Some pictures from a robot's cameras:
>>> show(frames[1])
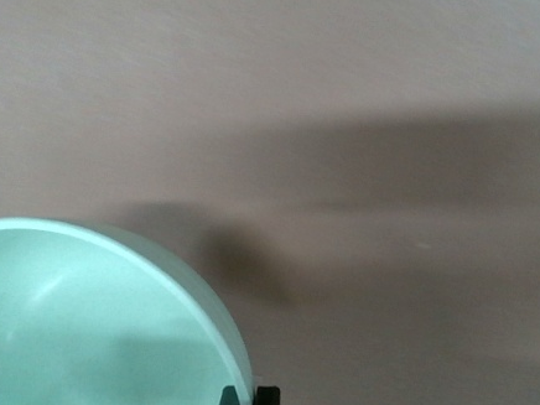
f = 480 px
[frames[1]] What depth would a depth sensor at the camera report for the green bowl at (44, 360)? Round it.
17 cm
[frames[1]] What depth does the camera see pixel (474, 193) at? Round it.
16 cm
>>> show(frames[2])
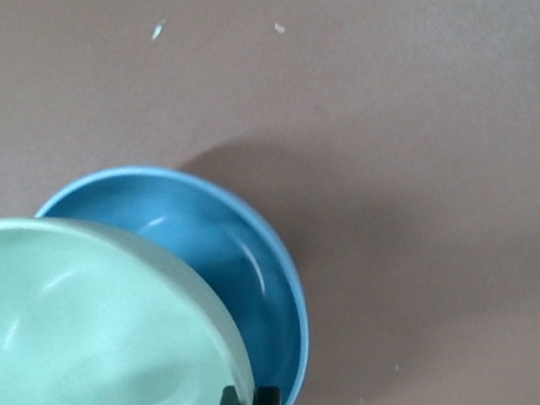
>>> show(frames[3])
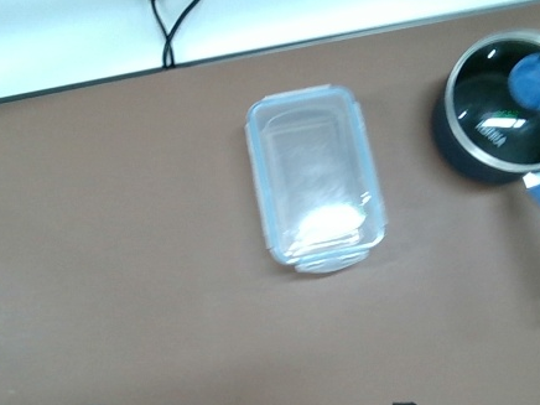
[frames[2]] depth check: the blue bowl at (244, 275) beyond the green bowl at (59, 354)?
yes
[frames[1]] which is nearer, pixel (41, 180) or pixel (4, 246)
pixel (4, 246)
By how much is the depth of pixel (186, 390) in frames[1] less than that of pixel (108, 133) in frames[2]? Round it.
6 cm
